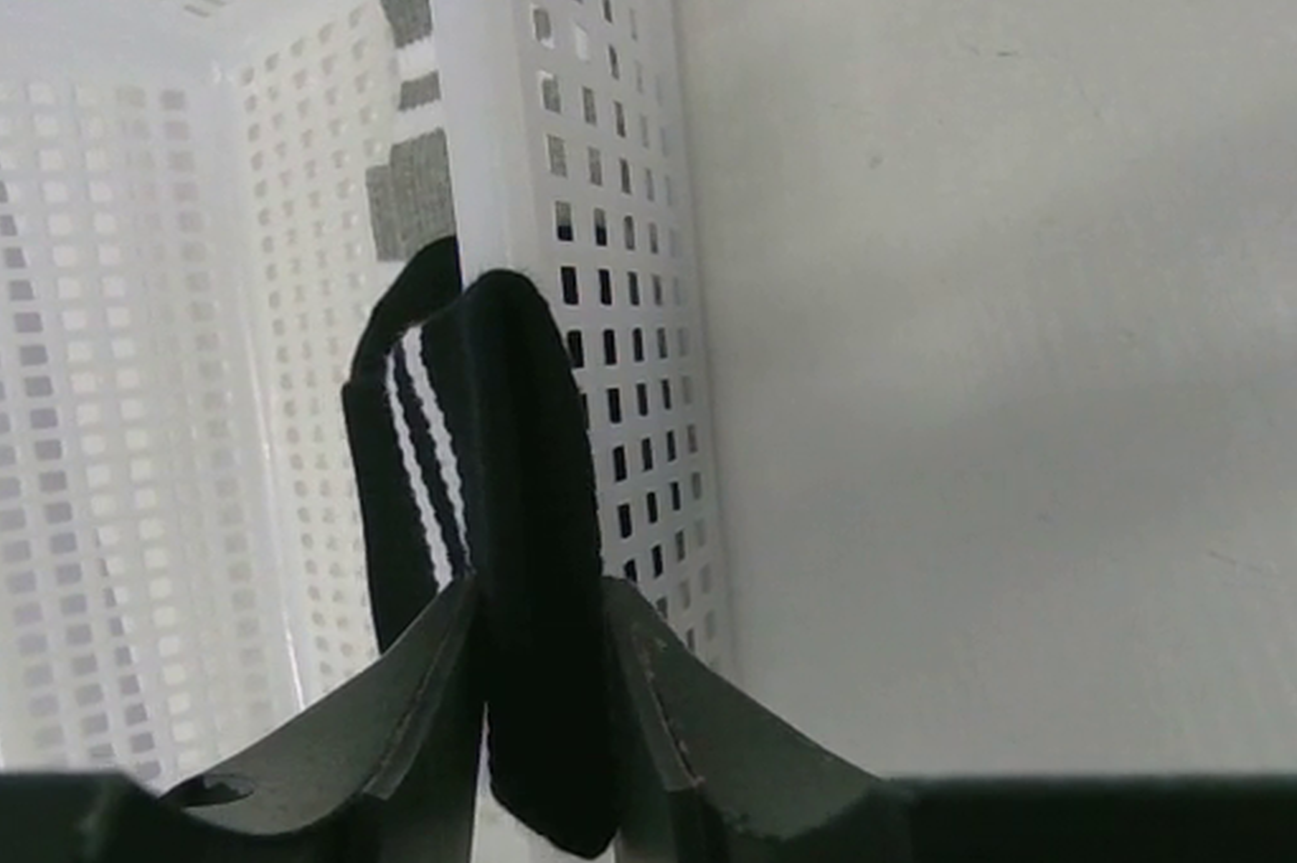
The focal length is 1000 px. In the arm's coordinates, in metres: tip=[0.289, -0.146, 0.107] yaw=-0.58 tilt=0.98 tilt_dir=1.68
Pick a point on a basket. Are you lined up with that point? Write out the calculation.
Basket: pixel (64, 369)
Going straight down, the gripper lands at: (856, 501)
Offset right in the image ≈ -0.221 m
Offset up in the image ≈ 0.023 m
Image right, in the arm's axes = (cos(yaw), sin(yaw)) = (cos(-0.58), sin(-0.58)) = (0.836, -0.548)
Image up, in the arm's axes = (-sin(yaw), cos(yaw)) = (0.548, 0.836)
Move = offset right × image right + offset up × image up = -0.221 × (0.836, -0.548) + 0.023 × (0.548, 0.836) = (-0.172, 0.140) m
New position = tip + move = (0.289, -0.146) + (-0.172, 0.140) = (0.117, -0.006) m
Distance to move = √((-0.172)² + 0.140²) = 0.222 m
Lined up (within 0.02 m)? 0.222 ≥ 0.02, so no
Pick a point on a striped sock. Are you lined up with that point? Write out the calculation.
Striped sock: pixel (491, 420)
Going straight down, the gripper lands at: (856, 501)
Offset right in the image ≈ -0.001 m
Offset up in the image ≈ 0.028 m
Image right, in the arm's axes = (cos(yaw), sin(yaw)) = (cos(-0.58), sin(-0.58)) = (0.836, -0.548)
Image up, in the arm's axes = (-sin(yaw), cos(yaw)) = (0.548, 0.836)
Move = offset right × image right + offset up × image up = -0.001 × (0.836, -0.548) + 0.028 × (0.548, 0.836) = (0.015, 0.024) m
New position = tip + move = (0.289, -0.146) + (0.015, 0.024) = (0.304, -0.122) m
Distance to move = √(0.015² + 0.024²) = 0.028 m
Lined up (within 0.02 m)? 0.028 ≥ 0.02, so no
